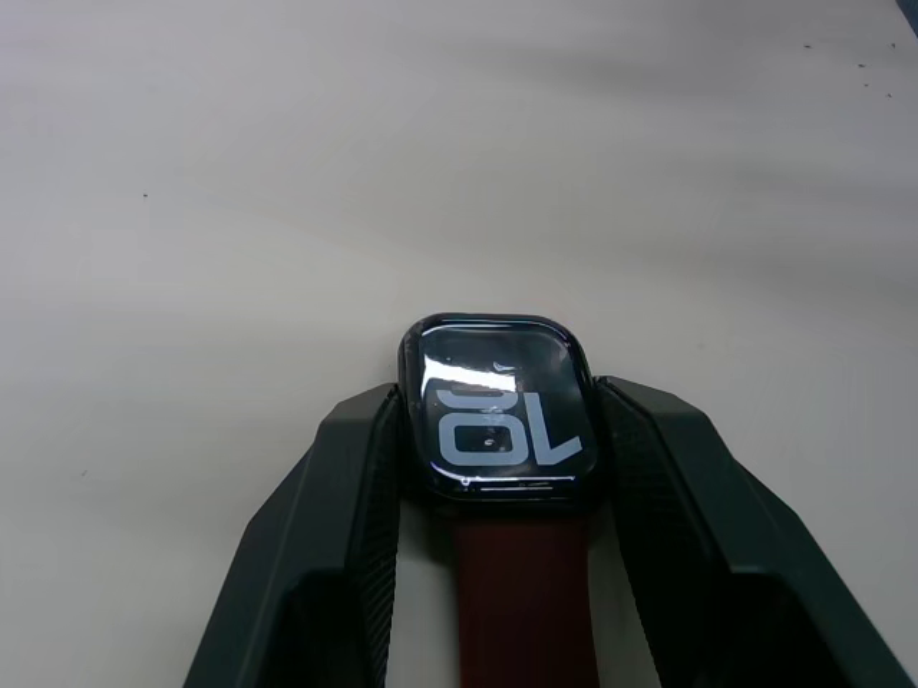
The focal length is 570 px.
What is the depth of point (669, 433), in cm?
7.3
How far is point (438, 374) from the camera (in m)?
0.096
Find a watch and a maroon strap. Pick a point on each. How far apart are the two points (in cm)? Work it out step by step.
Watch: pixel (508, 455), depth ≈ 8.8 cm
Maroon strap: pixel (521, 572), depth ≈ 8.3 cm
Gap in the image plane ≈ 1.6 cm
Depth gap = 8.8 - 8.3 = 0.5 cm
Total distance = sqrt(gap in the image plane^2 + depth gap^2) = sqrt(1.6^2 + 0.5^2) = 1.7 cm
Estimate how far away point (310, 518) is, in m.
0.063
